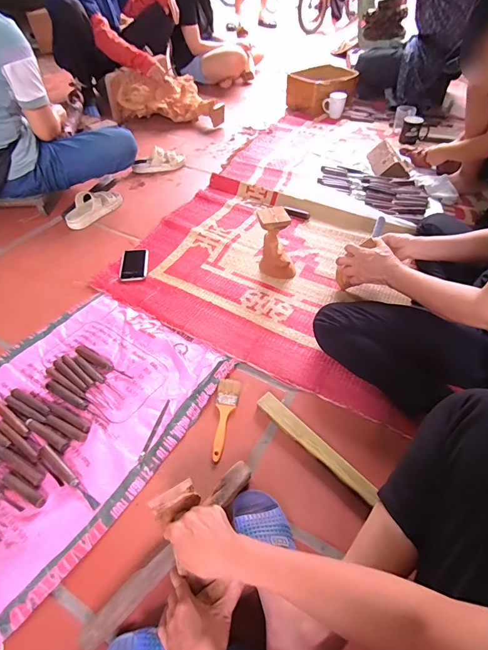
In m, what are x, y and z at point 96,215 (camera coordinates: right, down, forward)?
(-0.519, -0.386, 1.279)

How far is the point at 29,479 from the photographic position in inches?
26.73

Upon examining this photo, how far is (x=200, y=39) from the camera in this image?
2.172m

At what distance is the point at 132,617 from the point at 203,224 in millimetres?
1047

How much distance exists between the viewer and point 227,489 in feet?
2.058

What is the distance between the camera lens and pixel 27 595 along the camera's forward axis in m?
0.557

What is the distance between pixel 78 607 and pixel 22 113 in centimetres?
129.7

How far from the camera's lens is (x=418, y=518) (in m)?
0.450

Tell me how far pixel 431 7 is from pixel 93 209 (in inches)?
70.45

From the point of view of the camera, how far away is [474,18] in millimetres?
1100

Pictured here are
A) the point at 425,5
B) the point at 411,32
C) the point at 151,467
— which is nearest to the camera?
the point at 151,467

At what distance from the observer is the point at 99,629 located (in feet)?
1.677

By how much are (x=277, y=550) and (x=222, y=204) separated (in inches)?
45.32

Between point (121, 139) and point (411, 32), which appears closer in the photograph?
point (121, 139)

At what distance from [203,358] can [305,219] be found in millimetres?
663

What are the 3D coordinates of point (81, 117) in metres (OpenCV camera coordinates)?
(-0.726, -0.929, 1.631)

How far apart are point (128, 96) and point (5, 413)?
1.680m

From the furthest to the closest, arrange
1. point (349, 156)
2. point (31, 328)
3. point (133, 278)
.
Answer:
point (349, 156) > point (133, 278) > point (31, 328)

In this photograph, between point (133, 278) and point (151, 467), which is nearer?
point (151, 467)

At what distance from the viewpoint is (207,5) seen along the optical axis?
81.70 inches

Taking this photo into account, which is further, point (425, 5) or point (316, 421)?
point (425, 5)

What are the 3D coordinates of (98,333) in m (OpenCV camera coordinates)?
(-0.367, 0.021, 0.922)

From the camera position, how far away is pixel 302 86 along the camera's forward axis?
6.085ft
